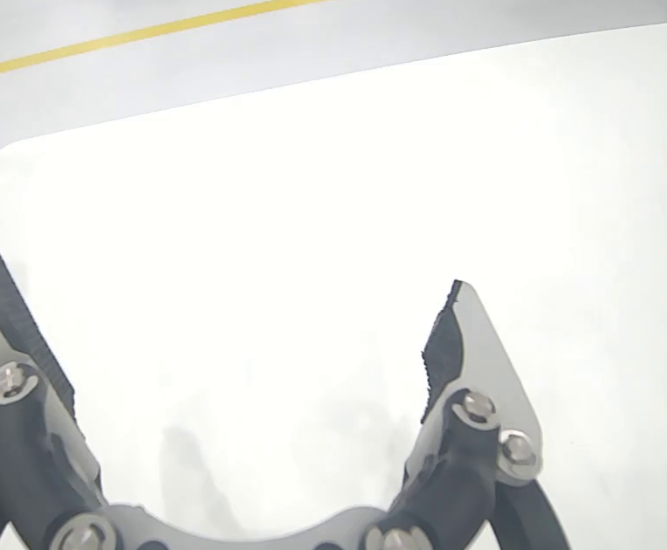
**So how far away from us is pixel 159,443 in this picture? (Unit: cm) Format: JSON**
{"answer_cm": 20.8}

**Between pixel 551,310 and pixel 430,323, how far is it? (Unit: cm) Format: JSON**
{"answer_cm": 7.0}

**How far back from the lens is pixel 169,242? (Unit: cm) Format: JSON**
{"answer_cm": 27.5}

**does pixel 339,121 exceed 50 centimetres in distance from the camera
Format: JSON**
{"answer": false}

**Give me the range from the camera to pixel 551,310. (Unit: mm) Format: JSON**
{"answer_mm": 267}

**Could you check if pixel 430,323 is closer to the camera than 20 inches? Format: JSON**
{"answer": true}

